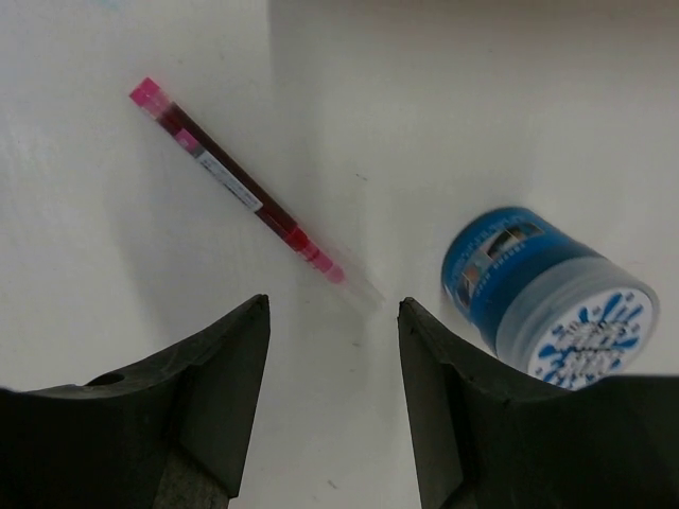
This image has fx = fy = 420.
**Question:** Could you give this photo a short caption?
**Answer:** Robot gripper above a pen and jar

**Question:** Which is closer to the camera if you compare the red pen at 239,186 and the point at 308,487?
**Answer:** red pen at 239,186

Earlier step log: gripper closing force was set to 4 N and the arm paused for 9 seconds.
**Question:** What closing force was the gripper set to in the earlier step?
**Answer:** 4 N

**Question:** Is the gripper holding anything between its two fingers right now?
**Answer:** No, there is nothing gripped between the fingers.

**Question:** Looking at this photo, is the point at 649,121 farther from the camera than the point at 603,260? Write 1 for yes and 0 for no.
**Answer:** 1

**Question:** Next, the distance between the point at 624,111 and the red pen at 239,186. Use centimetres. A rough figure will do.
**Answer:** 19

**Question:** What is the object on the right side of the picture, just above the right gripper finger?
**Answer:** A small blue container with a white lid

